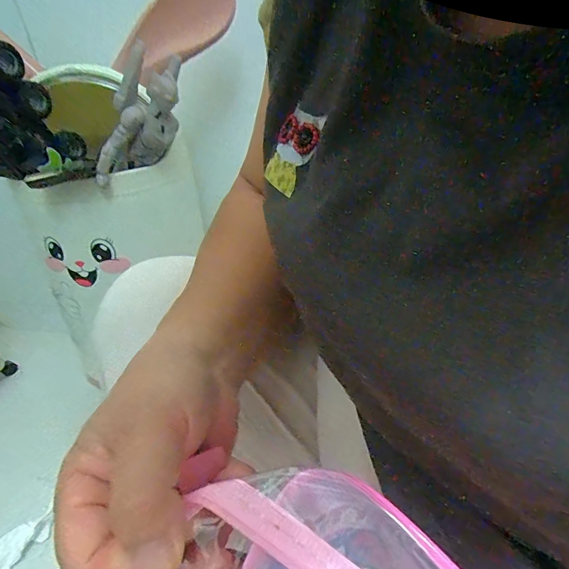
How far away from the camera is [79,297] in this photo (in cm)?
53.5

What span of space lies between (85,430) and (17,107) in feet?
1.680

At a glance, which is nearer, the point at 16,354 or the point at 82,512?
the point at 82,512

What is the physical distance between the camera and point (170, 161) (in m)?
0.541

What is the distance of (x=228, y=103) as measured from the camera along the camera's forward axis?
2.054ft

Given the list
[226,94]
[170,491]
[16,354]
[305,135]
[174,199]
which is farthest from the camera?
[16,354]

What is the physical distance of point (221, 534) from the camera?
13.6cm

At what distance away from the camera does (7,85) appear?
19.44 inches

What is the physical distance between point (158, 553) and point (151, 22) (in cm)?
58.7

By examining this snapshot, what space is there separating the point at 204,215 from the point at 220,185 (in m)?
0.060

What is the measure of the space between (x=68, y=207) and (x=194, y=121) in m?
0.233

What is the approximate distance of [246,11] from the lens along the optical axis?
61.5 centimetres

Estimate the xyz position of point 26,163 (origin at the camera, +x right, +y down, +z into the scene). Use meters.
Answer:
(-0.345, -0.162, 0.520)

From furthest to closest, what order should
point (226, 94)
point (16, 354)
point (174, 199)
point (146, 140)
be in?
point (16, 354)
point (226, 94)
point (174, 199)
point (146, 140)

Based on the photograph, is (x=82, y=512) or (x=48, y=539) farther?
(x=48, y=539)

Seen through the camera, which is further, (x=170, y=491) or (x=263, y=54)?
(x=263, y=54)

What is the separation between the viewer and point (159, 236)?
0.560m

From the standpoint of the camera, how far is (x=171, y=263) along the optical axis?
0.379m

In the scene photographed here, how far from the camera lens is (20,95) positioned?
0.512 m

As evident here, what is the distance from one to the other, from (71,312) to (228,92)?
0.416 meters

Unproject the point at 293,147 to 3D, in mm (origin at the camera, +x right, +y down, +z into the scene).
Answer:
(5, -68, 194)

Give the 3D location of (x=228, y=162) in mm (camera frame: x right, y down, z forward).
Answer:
(-93, -204, 649)

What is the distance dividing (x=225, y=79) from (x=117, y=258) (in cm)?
33.1
